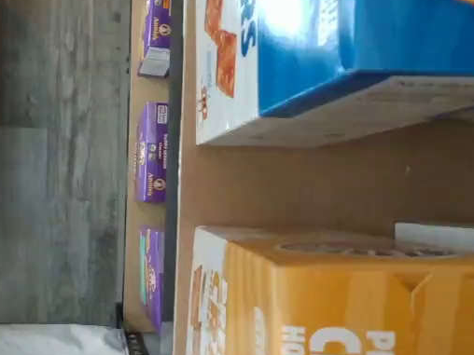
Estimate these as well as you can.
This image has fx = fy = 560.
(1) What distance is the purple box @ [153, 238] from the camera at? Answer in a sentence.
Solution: That's 80.2 centimetres.
